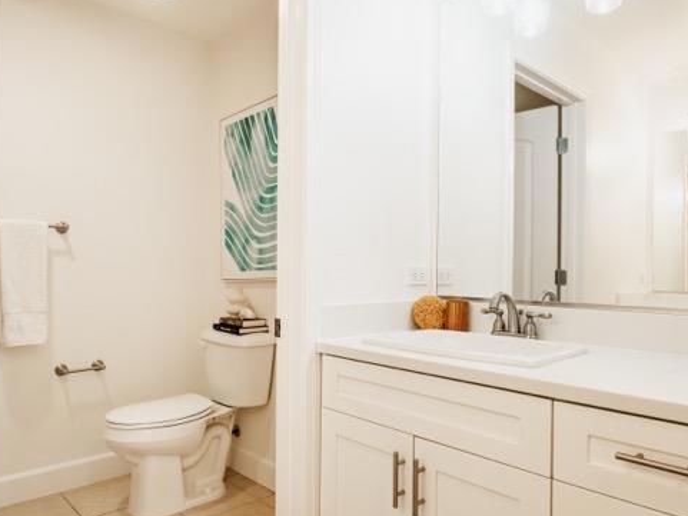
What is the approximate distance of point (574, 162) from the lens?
1.54m

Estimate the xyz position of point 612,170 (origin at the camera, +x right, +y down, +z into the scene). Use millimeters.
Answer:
(799, -258, 1433)

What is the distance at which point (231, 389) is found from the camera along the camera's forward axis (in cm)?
229

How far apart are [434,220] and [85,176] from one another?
1749 millimetres

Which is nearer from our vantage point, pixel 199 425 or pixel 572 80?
pixel 572 80

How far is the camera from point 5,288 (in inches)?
82.2

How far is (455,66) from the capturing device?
1.83 meters

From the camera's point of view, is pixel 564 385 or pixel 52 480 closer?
pixel 564 385

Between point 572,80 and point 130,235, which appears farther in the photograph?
point 130,235

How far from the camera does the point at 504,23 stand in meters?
1.73

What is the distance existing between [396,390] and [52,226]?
6.29 feet

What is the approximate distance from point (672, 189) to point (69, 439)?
8.75ft

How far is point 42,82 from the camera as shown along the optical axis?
2296 mm

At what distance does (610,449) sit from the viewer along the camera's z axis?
845 millimetres

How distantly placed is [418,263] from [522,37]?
857mm

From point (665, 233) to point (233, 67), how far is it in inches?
88.3

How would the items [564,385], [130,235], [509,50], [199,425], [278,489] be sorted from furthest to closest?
[130,235] → [199,425] → [509,50] → [278,489] → [564,385]

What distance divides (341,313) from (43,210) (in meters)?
1.66

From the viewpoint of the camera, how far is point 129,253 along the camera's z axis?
254 cm

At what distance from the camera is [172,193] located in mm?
2708

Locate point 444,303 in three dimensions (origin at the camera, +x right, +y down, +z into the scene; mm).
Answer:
(359, 165, 1716)

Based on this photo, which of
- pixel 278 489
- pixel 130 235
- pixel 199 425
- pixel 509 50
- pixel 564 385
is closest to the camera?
pixel 564 385

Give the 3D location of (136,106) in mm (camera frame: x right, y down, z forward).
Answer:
(-1102, -804, 2589)
